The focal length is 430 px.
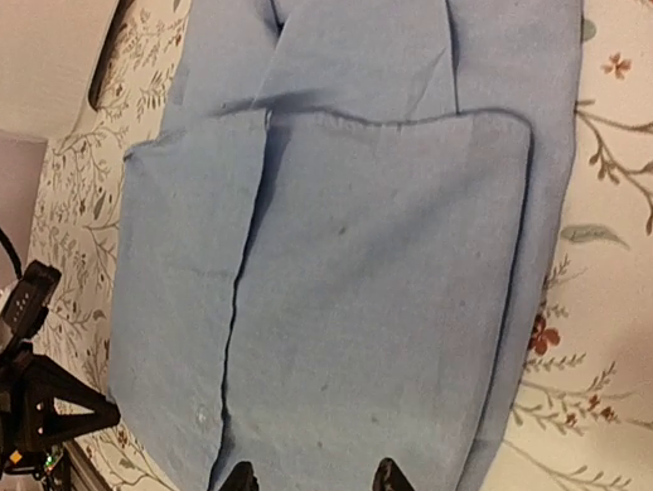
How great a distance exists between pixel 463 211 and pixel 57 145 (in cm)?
56.1

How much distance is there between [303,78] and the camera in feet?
0.646

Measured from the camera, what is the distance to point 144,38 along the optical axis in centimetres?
36.2

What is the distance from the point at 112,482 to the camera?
31.3 cm

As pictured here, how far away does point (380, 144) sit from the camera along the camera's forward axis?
17.0 cm

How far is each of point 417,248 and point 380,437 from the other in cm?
7.6

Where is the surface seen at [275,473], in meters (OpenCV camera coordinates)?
(-0.024, 0.110, 0.187)

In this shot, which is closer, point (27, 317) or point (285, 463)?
point (285, 463)

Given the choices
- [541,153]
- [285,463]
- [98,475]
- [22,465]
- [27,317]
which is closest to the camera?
[541,153]

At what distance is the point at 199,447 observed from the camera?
21.8cm

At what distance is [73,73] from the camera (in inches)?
14.62

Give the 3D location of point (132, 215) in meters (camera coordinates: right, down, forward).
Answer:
(-0.130, -0.021, 0.269)

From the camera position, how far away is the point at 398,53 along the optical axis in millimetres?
169

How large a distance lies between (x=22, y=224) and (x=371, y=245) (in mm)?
624

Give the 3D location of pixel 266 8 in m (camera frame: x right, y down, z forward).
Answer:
(-0.034, -0.138, 0.223)

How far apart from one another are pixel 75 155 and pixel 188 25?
25.6 cm

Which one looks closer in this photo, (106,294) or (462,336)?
(462,336)

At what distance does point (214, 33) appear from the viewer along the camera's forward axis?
25.1 centimetres

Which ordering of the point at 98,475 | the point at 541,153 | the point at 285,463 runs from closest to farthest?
the point at 541,153, the point at 285,463, the point at 98,475

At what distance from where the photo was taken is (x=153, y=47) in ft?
1.130

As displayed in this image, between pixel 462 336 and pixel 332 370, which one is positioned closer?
pixel 462 336

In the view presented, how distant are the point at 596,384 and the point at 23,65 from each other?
0.488m

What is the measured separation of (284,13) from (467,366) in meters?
0.199
